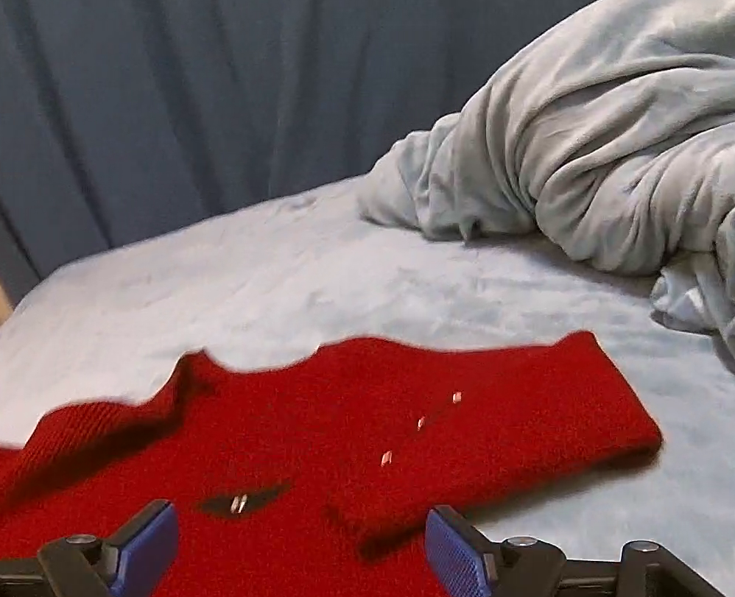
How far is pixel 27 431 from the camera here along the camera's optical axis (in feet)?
1.904

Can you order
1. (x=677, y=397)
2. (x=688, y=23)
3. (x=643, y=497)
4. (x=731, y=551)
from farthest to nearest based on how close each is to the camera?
(x=688, y=23) → (x=677, y=397) → (x=643, y=497) → (x=731, y=551)

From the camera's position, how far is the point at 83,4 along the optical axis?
1073mm

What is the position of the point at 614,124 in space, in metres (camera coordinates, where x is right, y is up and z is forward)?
(0.259, 0.188, 0.516)

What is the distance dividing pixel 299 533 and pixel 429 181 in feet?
2.021

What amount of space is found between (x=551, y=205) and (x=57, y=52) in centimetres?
118.6

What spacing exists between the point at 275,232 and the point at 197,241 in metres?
0.206

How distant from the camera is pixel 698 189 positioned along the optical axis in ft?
1.390

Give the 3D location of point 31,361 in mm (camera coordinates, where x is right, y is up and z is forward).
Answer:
(-569, -91, 808)

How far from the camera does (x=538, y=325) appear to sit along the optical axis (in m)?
0.551

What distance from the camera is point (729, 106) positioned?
1.405ft

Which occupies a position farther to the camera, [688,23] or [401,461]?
[688,23]

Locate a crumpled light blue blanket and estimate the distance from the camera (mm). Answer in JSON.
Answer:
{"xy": [674, 133], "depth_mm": 479}

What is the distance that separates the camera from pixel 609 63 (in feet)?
1.701

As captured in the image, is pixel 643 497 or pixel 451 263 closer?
pixel 643 497

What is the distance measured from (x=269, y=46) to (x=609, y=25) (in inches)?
36.48

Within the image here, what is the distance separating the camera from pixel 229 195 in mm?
1372

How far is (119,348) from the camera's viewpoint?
75.9 cm
